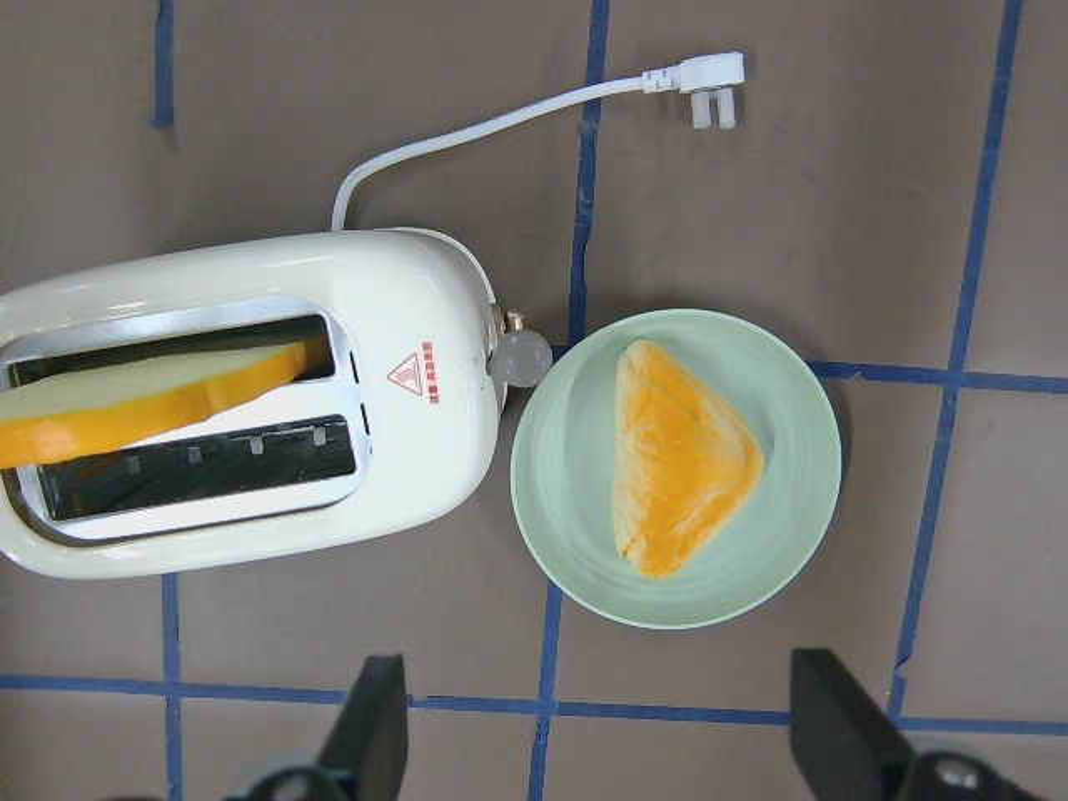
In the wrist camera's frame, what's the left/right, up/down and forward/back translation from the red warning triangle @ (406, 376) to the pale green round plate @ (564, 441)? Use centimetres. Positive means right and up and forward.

+6.8, -3.6, +16.6

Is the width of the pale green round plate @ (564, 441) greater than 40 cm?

No

